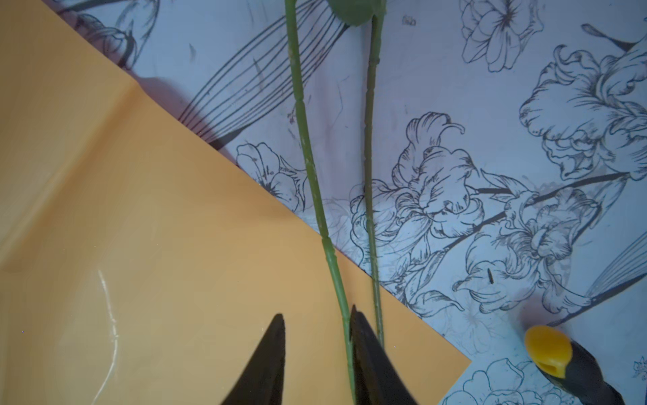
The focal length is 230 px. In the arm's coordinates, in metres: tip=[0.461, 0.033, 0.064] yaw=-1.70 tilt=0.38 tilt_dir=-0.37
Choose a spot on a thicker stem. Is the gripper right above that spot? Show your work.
Thicker stem: at (311, 174)
Where the gripper would land: (307, 274)
Offset right in the image ~ 0.002 m
Offset up in the image ~ 0.059 m
Image right, in the arm's axes = (cos(yaw), sin(yaw)) = (cos(-1.70), sin(-1.70)) = (-0.129, -0.992)
Image up, in the arm's axes = (-sin(yaw), cos(yaw)) = (0.992, -0.129)
Move = offset right * image right + offset up * image up = 0.002 * (-0.129, -0.992) + 0.059 * (0.992, -0.129) = (0.058, -0.010) m
Goal = tip + move = (0.461, 0.033) + (0.058, -0.010) = (0.519, 0.023) m
Length of the move = sqrt(0.058**2 + (-0.010)**2) = 0.059 m
Lined up (within 0.02 m)? 0.059 >= 0.02, so no
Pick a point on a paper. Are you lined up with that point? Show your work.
Paper: at (511, 95)
Where the gripper would land: (307, 274)
Offset right in the image ~ 0.130 m
Offset up in the image ~ 0.107 m
Image right, in the arm's axes = (cos(yaw), sin(yaw)) = (cos(-1.70), sin(-1.70)) = (-0.129, -0.992)
Image up, in the arm's axes = (-sin(yaw), cos(yaw)) = (0.992, -0.129)
Move = offset right * image right + offset up * image up = 0.130 * (-0.129, -0.992) + 0.107 * (0.992, -0.129) = (0.089, -0.143) m
Goal = tip + move = (0.461, 0.033) + (0.089, -0.143) = (0.550, -0.110) m
Length of the move = sqrt(0.089**2 + (-0.143)**2) = 0.168 m
Lined up (within 0.02 m)? 0.168 >= 0.02, so no
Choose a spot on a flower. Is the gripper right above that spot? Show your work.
Flower: at (499, 23)
Where the gripper would land: (307, 274)
Offset right in the image ~ 0.117 m
Offset up in the image ~ 0.144 m
Image right, in the arm's axes = (cos(yaw), sin(yaw)) = (cos(-1.70), sin(-1.70)) = (-0.129, -0.992)
Image up, in the arm's axes = (-sin(yaw), cos(yaw)) = (0.992, -0.129)
Move = offset right * image right + offset up * image up = 0.117 * (-0.129, -0.992) + 0.144 * (0.992, -0.129) = (0.128, -0.135) m
Goal = tip + move = (0.461, 0.033) + (0.128, -0.135) = (0.589, -0.102) m
Length of the move = sqrt(0.128**2 + (-0.135)**2) = 0.186 m
Lined up (within 0.02 m)? 0.186 >= 0.02, so no
